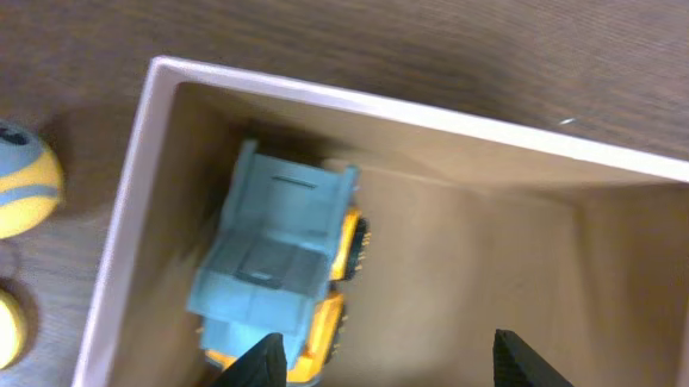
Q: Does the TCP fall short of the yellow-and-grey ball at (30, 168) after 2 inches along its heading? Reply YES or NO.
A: YES
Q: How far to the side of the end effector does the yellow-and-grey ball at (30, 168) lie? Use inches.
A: Left by 6.5 inches
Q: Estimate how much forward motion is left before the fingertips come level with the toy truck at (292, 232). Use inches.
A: About 2.6 inches
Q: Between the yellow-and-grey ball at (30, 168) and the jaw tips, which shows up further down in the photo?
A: The jaw tips
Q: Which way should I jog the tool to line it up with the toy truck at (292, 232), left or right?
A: Left
